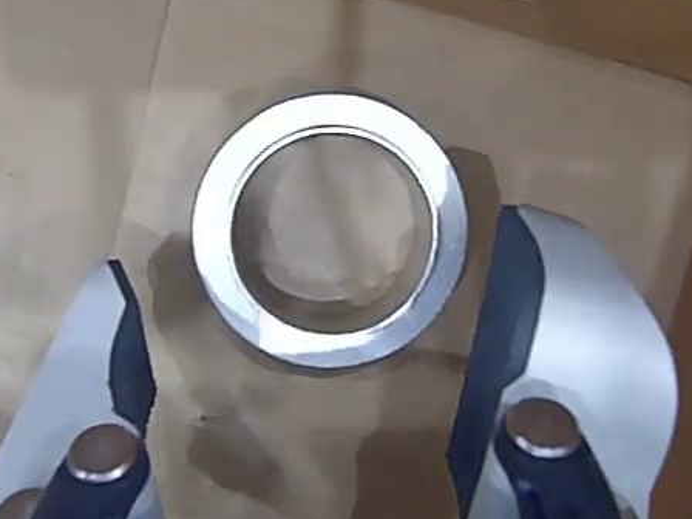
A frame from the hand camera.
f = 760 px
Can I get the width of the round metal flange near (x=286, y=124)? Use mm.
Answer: 53 mm
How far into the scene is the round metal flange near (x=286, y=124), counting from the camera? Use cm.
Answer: 14.4 cm
